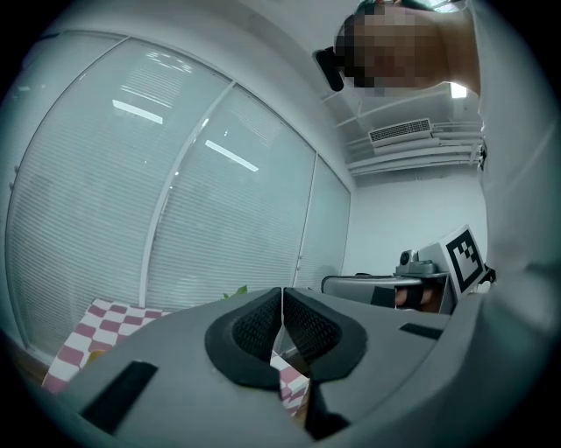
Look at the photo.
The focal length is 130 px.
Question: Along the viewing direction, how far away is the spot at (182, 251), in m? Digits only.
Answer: 0.600

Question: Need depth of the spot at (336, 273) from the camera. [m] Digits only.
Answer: 1.608

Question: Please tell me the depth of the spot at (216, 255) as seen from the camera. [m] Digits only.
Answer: 0.720

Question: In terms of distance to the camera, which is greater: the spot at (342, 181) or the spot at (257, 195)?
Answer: spot at (342, 181)

